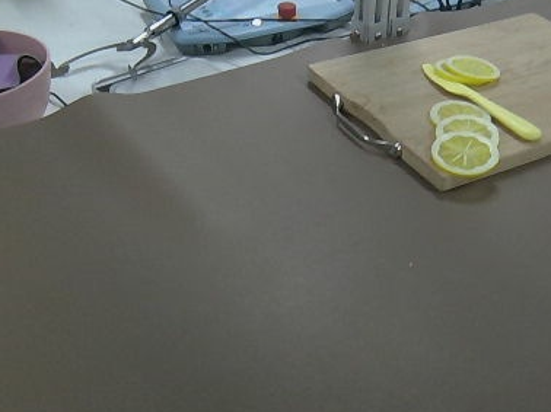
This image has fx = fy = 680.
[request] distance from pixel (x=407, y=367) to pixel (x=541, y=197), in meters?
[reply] Approx. 0.230 meters.
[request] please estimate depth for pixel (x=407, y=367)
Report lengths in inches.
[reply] Approx. 16.9 inches.
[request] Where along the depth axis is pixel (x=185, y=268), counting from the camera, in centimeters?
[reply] Approx. 50.8 centimeters.
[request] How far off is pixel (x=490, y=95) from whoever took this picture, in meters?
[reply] Approx. 0.673 meters.
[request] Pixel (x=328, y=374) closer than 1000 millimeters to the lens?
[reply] Yes.
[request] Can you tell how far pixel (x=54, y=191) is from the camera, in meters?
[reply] Approx. 0.587 meters.
